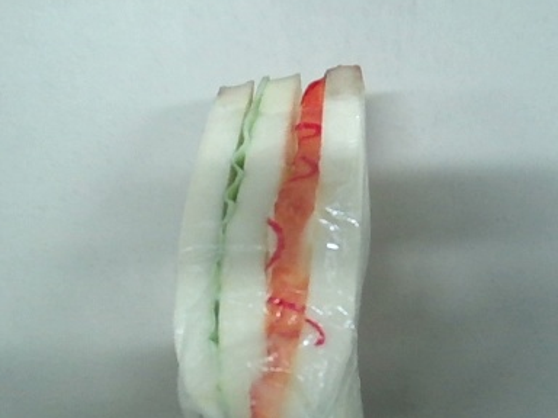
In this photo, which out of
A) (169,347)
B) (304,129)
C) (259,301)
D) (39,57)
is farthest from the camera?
(169,347)

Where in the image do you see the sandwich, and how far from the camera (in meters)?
[273,315], 0.129 meters

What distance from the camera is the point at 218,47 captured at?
0.704 ft

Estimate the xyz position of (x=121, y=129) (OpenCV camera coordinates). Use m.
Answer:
(-0.061, -0.030, 0.223)

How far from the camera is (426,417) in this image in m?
0.245

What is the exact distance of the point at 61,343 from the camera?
0.798 feet

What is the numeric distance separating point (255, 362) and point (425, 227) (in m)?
0.123

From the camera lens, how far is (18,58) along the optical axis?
218mm

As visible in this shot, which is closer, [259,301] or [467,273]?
[259,301]

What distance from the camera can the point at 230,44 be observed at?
0.214m

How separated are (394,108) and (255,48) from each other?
57 mm

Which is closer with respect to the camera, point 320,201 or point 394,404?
point 320,201

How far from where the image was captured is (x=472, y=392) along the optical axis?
24.1 cm

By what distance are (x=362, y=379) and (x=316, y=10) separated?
0.153 meters

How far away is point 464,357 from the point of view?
23.8 centimetres

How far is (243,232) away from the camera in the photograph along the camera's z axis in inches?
5.44

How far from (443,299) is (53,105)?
0.572 feet

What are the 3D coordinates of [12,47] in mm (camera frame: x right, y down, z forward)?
(-99, -60, 218)
